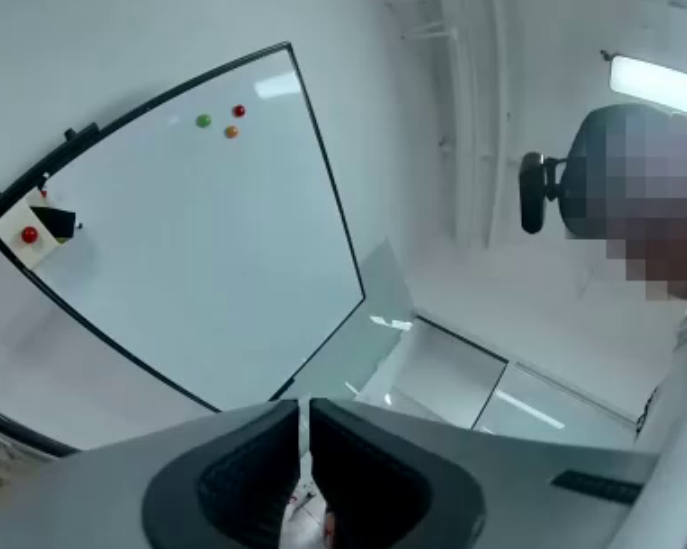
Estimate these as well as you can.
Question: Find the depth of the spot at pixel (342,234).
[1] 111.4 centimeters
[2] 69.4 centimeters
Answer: 1

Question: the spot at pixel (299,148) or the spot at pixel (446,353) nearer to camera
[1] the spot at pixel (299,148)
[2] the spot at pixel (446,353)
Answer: 1

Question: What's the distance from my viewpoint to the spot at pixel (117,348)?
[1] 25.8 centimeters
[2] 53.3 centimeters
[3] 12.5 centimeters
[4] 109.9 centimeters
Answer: 2

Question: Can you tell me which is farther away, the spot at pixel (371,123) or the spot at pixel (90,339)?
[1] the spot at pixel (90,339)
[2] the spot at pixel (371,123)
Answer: 2

